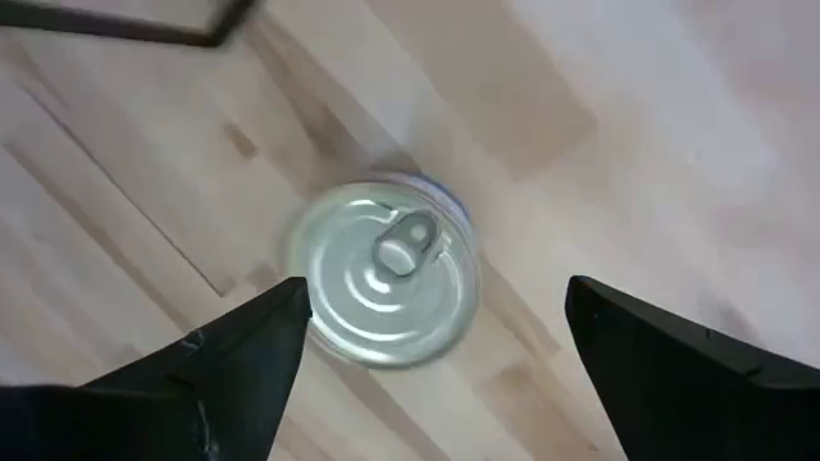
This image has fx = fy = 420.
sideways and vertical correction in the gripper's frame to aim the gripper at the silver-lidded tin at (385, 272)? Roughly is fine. Left by 22 mm, down by 40 mm
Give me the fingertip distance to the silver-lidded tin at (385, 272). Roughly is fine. About 104 mm
